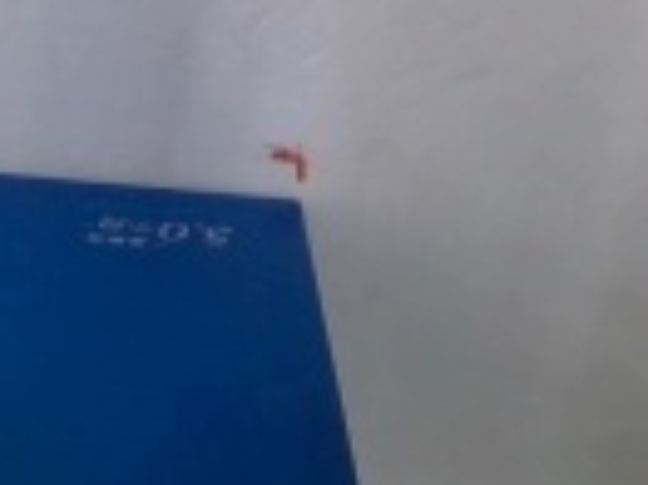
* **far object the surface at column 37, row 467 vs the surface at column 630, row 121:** The surface at column 630, row 121
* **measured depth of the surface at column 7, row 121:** 10.4 in
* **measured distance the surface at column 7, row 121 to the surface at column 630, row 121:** 6.3 in
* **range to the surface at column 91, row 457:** 6.5 in
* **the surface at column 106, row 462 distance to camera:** 6.5 in
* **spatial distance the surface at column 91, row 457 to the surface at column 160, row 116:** 4.8 in
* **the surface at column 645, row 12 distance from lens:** 10.7 in
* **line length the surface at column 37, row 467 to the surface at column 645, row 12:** 7.4 in
